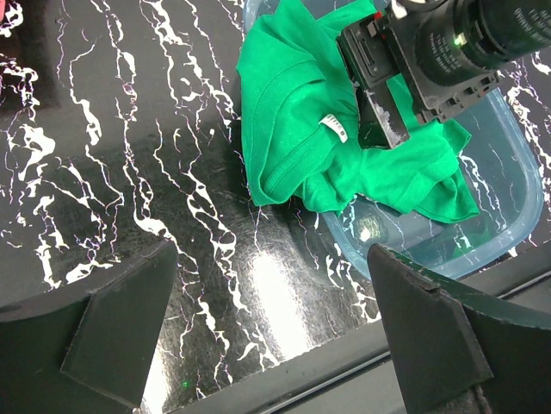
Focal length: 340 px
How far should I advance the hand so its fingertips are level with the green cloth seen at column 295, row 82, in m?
0.190

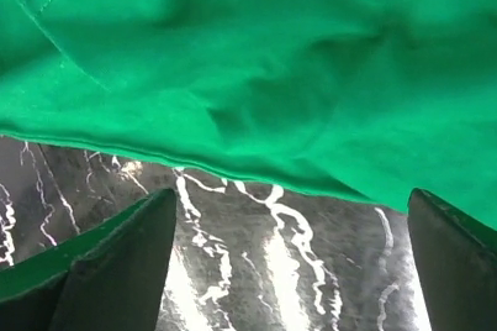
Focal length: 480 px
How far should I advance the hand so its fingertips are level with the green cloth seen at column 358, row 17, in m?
0.069

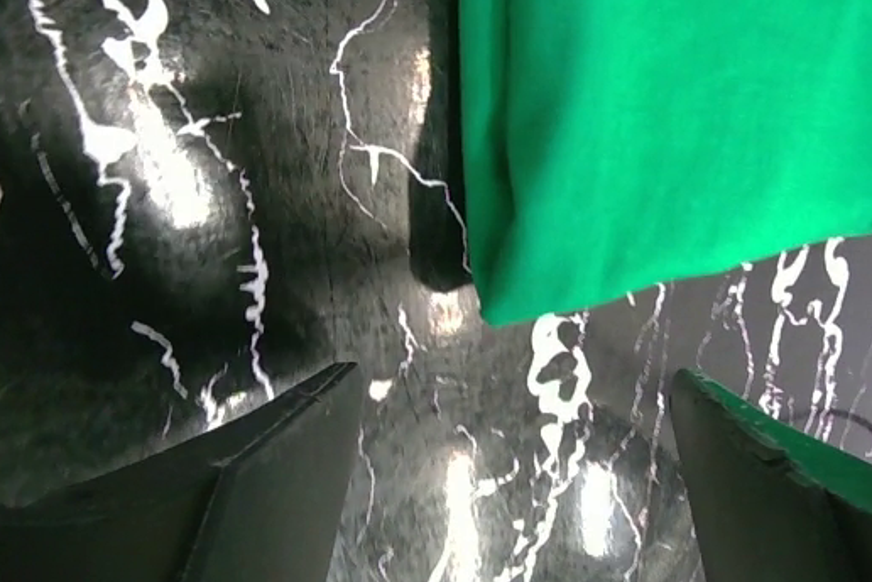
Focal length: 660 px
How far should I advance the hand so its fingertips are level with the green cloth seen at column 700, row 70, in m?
0.075

